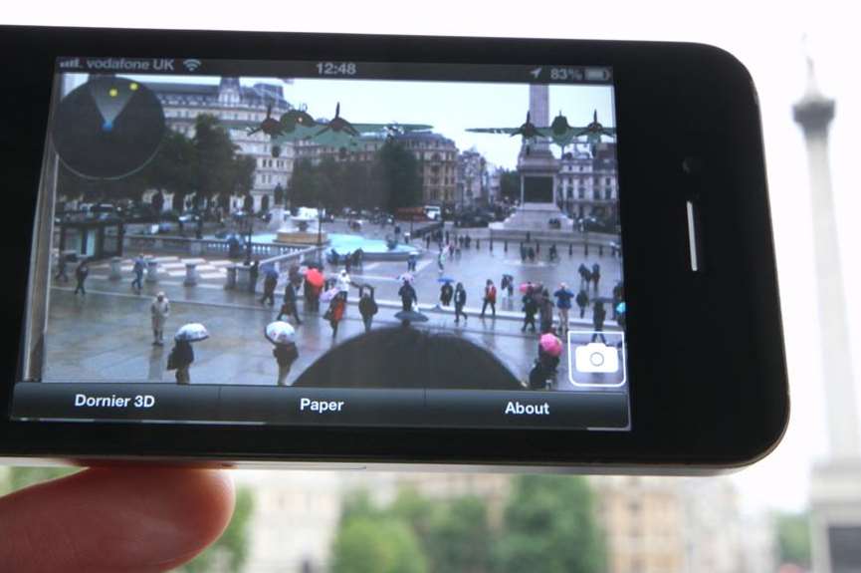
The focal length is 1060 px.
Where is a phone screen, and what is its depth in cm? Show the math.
Position in the image: (325, 245)
Endpoints: (37, 245), (619, 245)
Apparent size = 619 - 37 = 582 px
True size ~ 7.2 cm
Depth = focal length * true size / apparent size = 1060 * 7.2 / 582 = 13.1 cm
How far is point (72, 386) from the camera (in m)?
0.122
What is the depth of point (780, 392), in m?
0.120
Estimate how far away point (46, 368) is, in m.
0.123
